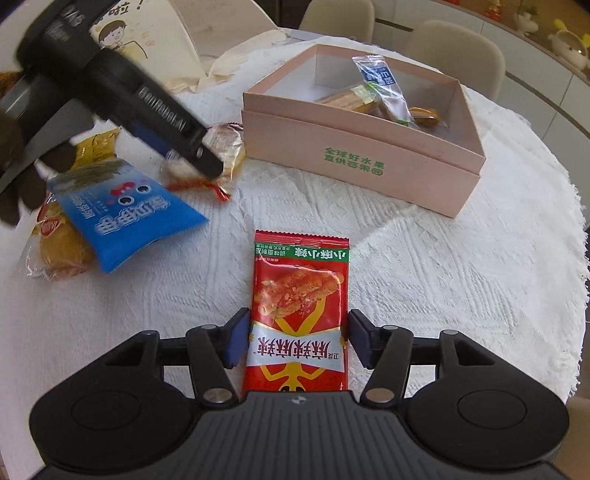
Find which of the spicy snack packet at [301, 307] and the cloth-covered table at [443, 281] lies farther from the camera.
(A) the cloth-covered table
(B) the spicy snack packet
A
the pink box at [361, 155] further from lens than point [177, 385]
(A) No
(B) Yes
B
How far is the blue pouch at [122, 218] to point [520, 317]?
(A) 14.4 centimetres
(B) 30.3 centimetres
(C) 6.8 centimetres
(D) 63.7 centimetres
B
